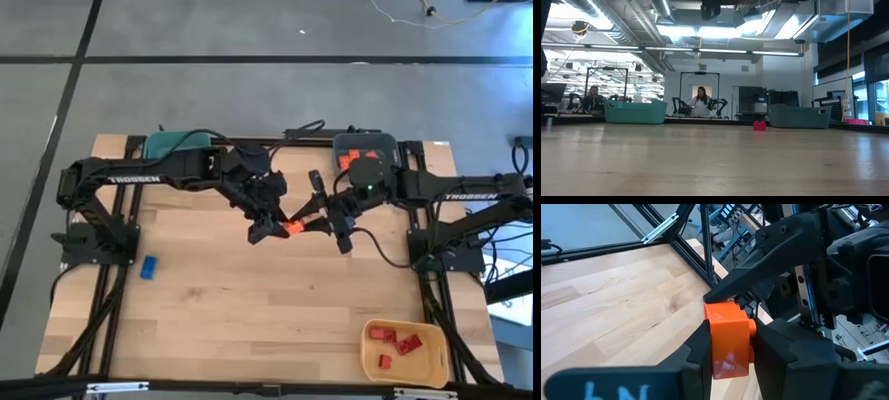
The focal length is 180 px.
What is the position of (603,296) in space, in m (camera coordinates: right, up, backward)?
(-0.251, 0.010, -0.398)

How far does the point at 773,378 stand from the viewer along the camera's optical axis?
0.071 meters

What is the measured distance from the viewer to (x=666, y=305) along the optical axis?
0.490m

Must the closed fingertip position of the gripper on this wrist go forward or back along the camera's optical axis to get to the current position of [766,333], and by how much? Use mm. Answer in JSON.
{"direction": "back", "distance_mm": 23}

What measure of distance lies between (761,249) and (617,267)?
0.441 metres

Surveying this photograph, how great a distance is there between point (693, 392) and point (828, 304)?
0.130 meters

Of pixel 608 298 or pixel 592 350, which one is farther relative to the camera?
pixel 608 298

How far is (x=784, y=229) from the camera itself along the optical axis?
0.402 ft

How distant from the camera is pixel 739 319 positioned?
0.088 m

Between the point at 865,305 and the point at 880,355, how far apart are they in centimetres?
565.5

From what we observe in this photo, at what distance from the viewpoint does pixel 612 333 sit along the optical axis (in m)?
0.363

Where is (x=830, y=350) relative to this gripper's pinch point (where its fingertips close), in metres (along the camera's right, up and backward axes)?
(0.075, -0.018, -0.020)

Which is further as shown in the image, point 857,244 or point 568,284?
point 568,284

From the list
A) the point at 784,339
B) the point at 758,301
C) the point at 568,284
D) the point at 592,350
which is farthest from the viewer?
the point at 758,301

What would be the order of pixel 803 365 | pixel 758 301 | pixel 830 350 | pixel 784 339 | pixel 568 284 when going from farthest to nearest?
pixel 758 301 > pixel 568 284 > pixel 830 350 > pixel 784 339 > pixel 803 365

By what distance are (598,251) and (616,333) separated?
0.777 feet

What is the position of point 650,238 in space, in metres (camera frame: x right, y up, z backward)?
(-0.217, 0.210, -0.591)

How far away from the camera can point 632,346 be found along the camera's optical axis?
1.216ft

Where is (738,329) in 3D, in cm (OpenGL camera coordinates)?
(1.2, -1.4, -8.8)

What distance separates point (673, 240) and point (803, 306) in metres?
0.617

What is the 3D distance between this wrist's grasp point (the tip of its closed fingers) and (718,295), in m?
0.029

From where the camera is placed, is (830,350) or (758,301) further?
(758,301)

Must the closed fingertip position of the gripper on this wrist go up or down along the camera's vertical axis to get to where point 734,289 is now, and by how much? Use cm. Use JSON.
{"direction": "up", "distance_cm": 2.7}

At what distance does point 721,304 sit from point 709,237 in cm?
52.8

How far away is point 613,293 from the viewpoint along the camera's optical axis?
418 mm

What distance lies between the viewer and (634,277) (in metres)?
0.482

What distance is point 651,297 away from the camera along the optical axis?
477 millimetres
